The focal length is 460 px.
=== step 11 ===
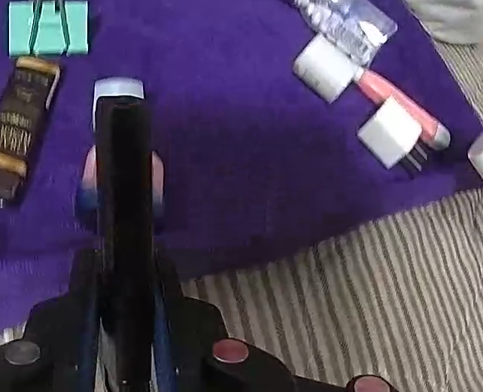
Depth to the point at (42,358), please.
0.075m.
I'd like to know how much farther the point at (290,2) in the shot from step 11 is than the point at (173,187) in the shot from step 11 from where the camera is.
0.094m.
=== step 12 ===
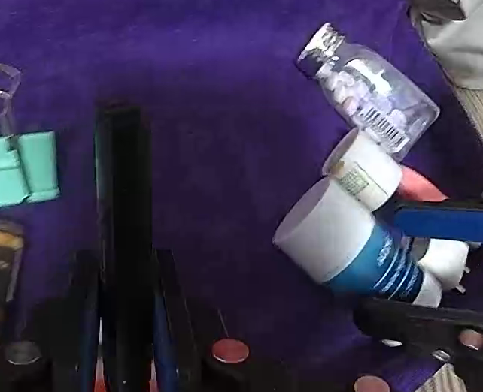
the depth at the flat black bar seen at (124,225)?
0.103m.
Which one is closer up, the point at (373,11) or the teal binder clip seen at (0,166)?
The teal binder clip seen at (0,166).
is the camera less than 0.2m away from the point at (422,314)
Yes.
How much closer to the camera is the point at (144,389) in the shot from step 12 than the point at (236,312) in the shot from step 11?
0.091m.
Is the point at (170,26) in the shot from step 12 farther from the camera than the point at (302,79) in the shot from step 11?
No.
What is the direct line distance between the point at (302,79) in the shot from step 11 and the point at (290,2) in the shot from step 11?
0.073m.
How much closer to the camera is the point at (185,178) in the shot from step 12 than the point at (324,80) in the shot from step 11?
0.061m.
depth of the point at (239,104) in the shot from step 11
0.249m.
